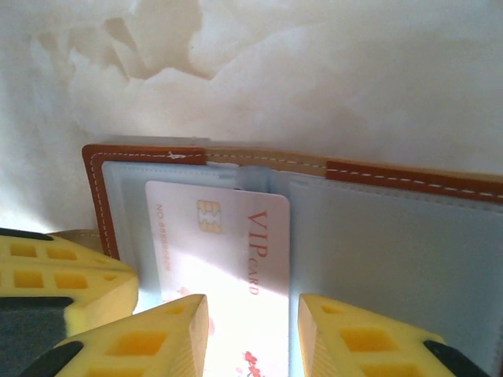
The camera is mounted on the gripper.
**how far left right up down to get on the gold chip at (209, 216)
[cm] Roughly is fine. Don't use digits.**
left by one centimetre, up by two centimetres

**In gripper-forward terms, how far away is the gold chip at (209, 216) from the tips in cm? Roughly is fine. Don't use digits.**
two centimetres

